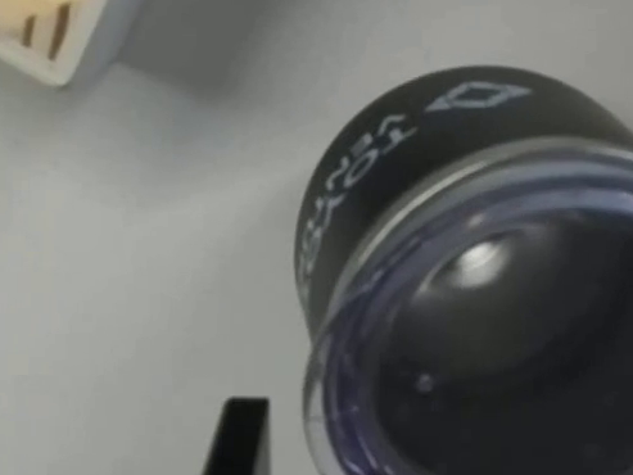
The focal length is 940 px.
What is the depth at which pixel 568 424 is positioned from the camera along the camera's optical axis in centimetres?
17.0

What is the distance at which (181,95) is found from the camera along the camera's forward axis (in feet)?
0.849

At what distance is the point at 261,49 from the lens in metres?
0.256

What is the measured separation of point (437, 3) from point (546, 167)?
0.115 meters

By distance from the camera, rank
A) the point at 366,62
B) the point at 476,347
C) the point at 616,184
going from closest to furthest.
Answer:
1. the point at 616,184
2. the point at 476,347
3. the point at 366,62

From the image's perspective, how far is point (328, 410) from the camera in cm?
16.1

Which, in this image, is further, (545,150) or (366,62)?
(366,62)

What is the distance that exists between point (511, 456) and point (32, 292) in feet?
0.519

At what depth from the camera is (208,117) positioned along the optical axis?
26.1cm

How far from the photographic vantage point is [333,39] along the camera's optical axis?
25.6cm

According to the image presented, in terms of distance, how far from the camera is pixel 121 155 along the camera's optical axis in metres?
0.263

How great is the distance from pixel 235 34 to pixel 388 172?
0.093 metres

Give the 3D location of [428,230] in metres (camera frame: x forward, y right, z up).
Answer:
(0.153, 0.018, 0.001)

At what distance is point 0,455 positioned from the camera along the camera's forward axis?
11.36 inches

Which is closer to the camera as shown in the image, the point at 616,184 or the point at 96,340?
the point at 616,184

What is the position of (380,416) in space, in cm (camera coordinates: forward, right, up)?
(16.5, 1.1, -3.2)

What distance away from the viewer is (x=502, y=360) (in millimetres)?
170

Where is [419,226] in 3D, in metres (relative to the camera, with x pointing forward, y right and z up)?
(0.154, 0.017, 0.002)

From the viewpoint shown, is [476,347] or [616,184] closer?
[616,184]

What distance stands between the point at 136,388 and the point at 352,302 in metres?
0.145

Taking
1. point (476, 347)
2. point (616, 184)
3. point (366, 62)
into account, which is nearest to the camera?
point (616, 184)

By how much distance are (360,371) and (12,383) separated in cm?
15.8

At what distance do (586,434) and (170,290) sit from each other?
14.1 cm
